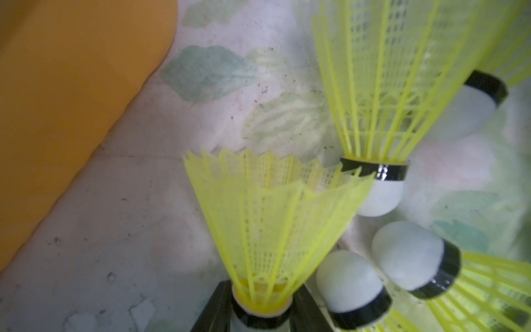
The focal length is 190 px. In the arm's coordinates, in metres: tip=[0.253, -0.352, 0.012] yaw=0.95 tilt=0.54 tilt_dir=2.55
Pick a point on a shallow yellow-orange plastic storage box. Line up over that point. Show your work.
Shallow yellow-orange plastic storage box: at (82, 51)
Spot straight below the gripper: (259, 282)
Gap right in the picture ≈ -0.058 m
Gap up in the picture ≈ 0.089 m
Picture right, in the arm's axes = (cos(yaw), sin(yaw)) = (cos(0.95), sin(0.95)) = (0.582, 0.813)
Picture up, in the arm's axes = (-sin(yaw), cos(yaw)) = (-0.813, 0.582)
Move = gap right × picture right + gap up × picture up = -0.058 × (0.582, 0.813) + 0.089 × (-0.813, 0.582) = (-0.106, 0.005) m
Goal = tip + move = (0.253, -0.352) + (-0.106, 0.005) = (0.147, -0.347) m
Distance to move = √((-0.106)² + 0.005²) = 0.106 m
Already lined up (within 0.02 m)? 0.106 ≥ 0.02, so no
